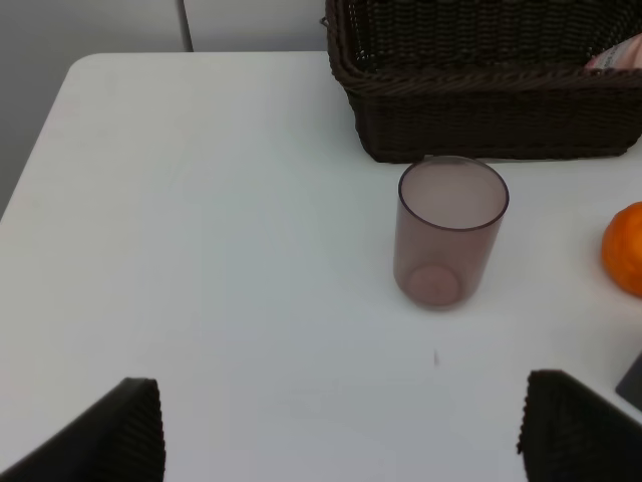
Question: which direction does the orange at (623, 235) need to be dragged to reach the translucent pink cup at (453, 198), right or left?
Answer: left

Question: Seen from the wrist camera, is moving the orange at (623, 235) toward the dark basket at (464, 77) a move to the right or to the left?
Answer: left

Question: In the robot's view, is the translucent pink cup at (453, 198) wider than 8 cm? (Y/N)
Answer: N

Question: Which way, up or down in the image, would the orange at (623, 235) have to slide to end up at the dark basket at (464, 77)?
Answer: up

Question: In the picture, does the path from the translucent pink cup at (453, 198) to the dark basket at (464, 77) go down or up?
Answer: up

